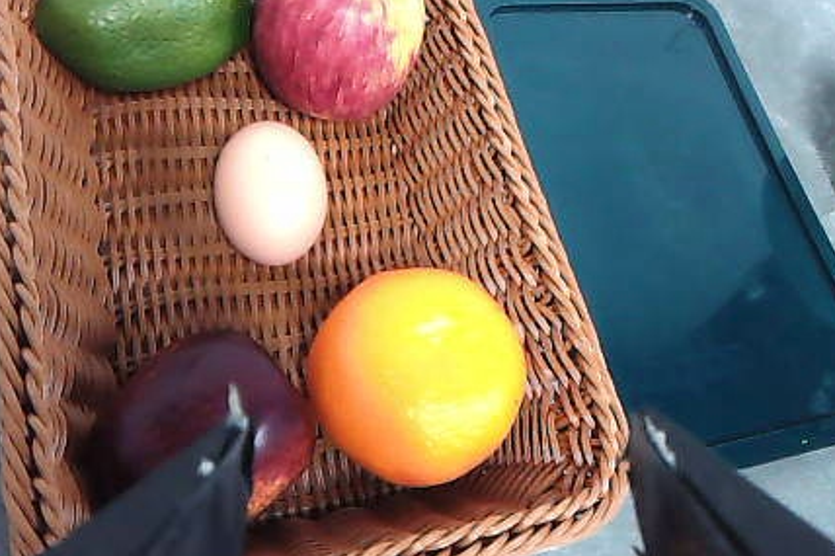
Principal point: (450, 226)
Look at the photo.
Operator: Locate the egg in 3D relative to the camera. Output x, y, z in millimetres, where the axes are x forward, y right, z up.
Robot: [337, -68, 20]
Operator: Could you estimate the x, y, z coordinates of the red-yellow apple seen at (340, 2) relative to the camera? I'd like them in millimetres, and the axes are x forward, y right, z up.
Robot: [347, -43, 88]
